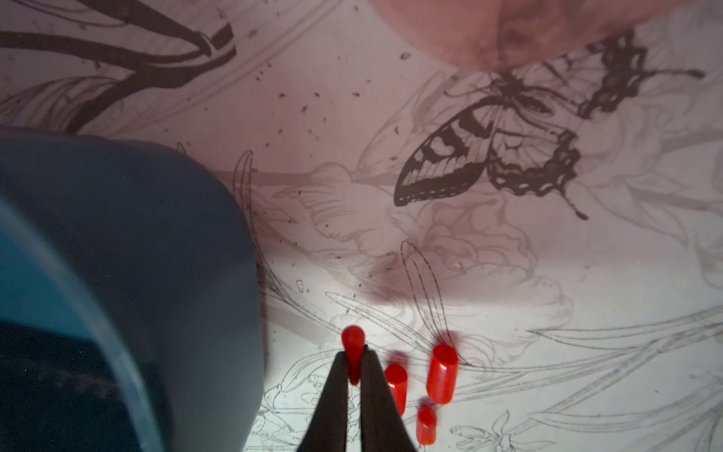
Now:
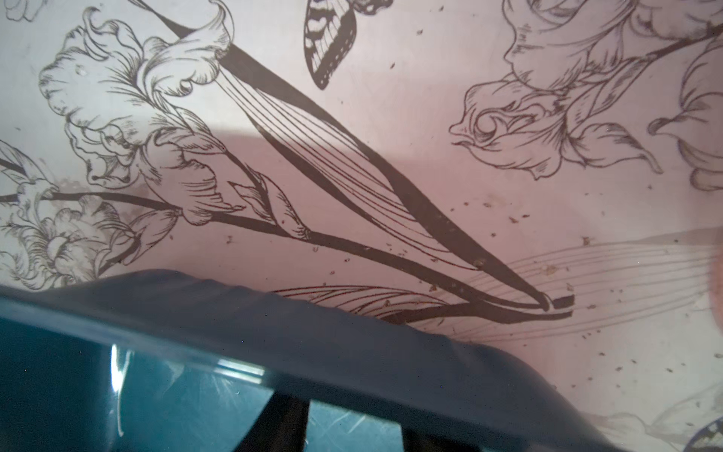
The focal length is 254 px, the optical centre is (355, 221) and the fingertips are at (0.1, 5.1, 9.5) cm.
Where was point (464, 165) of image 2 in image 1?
out of view
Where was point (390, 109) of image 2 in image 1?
out of view
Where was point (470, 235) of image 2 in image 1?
out of view
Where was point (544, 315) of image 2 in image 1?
[209, 63]
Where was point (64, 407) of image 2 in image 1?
out of view
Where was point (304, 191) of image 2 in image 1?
out of view
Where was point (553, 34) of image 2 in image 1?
out of view
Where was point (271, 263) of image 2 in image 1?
out of view
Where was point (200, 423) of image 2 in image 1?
out of view
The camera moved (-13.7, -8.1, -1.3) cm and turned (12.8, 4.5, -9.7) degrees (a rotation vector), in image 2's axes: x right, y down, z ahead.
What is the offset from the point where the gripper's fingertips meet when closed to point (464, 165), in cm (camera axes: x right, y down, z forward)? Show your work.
Same point in image 1: out of view, so can't triangulate
Depth by eye ≈ 11.2 cm
Right of the camera ≈ 4.8 cm
Down from the camera ≈ -2.3 cm
From the fingertips = (right, down, depth) - fingertips = (4.8, -2.3, 11.2) - (0.1, 5.1, 9.5) = (4.7, -7.4, 1.7) cm
Would the fingertips close on that exact spot? no
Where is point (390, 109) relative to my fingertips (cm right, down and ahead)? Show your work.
Same point in image 1: out of view, so can't triangulate
Depth by eye ≈ 11.3 cm
Right of the camera ≈ 1.6 cm
Down from the camera ≈ -4.6 cm
From the fingertips = (right, down, depth) - fingertips = (1.6, -4.6, 11.3) - (0.1, 5.1, 9.5) = (1.5, -9.7, 1.8) cm
Would the fingertips close on that exact spot? no
